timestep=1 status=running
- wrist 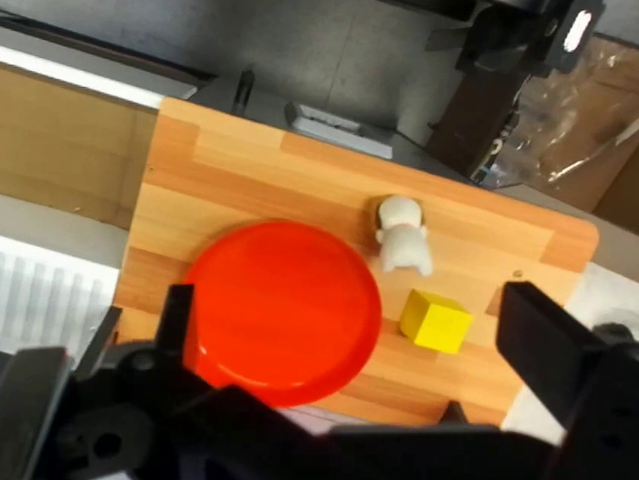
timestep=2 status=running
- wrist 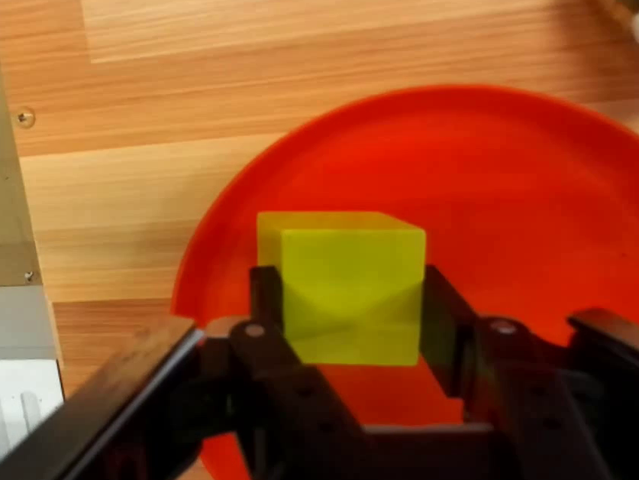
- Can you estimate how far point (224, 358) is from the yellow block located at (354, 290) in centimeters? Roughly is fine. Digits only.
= 5
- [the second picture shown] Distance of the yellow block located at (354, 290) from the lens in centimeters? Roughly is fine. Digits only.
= 16
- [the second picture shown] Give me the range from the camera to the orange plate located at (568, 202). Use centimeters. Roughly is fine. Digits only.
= 20
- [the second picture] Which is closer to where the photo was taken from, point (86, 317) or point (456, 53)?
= point (456, 53)
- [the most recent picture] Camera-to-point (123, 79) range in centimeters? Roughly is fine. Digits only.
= 20
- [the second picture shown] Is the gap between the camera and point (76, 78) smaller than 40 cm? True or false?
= True
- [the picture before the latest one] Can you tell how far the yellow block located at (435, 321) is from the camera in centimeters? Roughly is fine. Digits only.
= 50
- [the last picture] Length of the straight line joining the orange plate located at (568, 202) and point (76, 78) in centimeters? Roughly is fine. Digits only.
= 18
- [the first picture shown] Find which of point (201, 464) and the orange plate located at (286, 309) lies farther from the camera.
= orange plate located at (286, 309)
